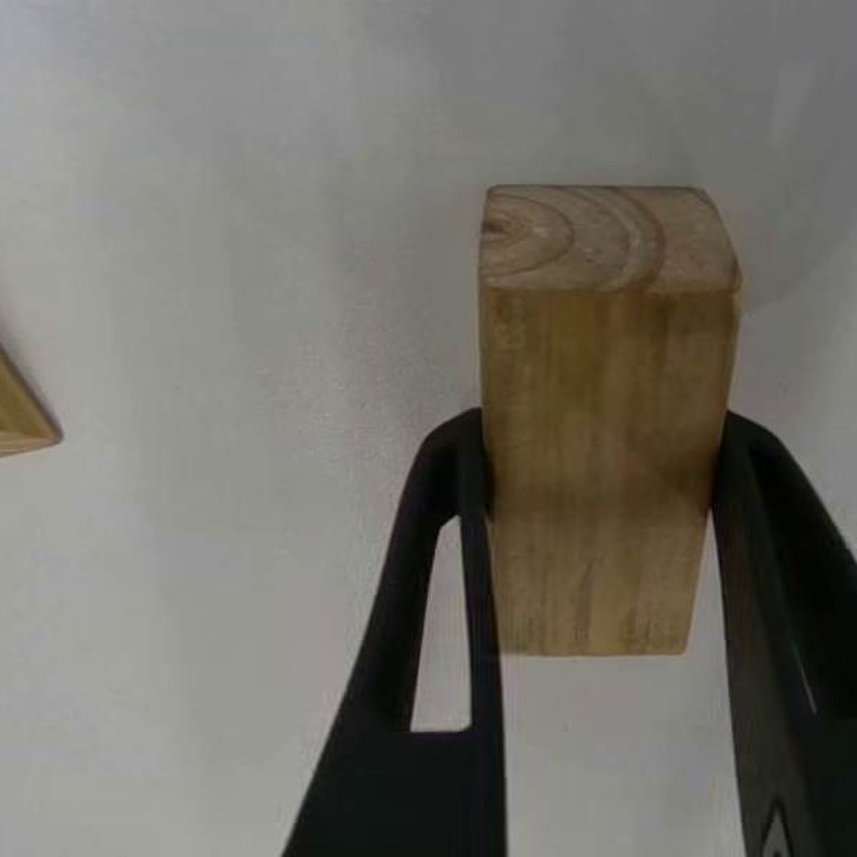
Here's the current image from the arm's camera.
Operator: What depth would a depth sensor at the camera report for the arched building block?
A) 3.9 inches B) 6.6 inches C) 2.4 inches D) 10.9 inches
Robot: A
Operator: Looking at the picture, what's the actual width of the arched building block?
A) 1.8 inches B) 1.1 inches
Robot: B
Operator: how long is the arched building block
A) 4.6 inches B) 0.7 inches C) 1.4 inches D) 2.5 inches
Robot: D
